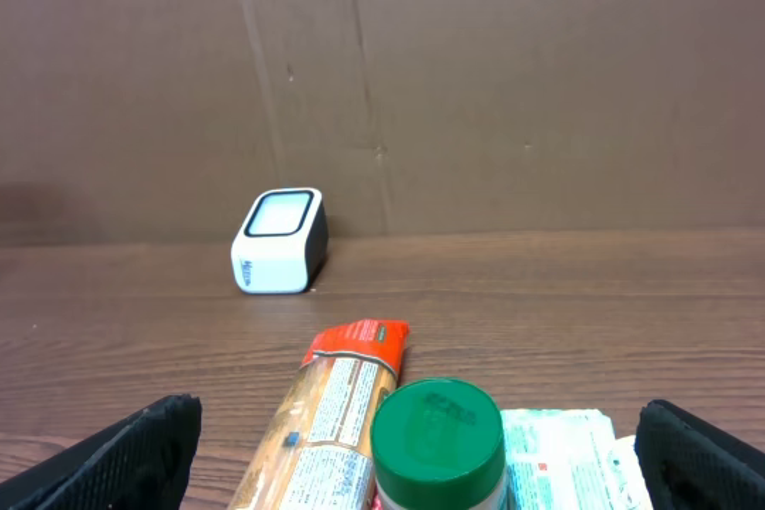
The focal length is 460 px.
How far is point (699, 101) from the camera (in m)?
0.514
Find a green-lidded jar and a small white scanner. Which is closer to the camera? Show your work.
Green-lidded jar: pixel (438, 441), depth ~ 21.3 cm
Small white scanner: pixel (279, 242), depth ~ 51.1 cm
Comparison: 21.3 < 51.1
Answer: green-lidded jar
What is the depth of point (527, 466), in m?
0.262
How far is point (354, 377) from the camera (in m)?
0.323
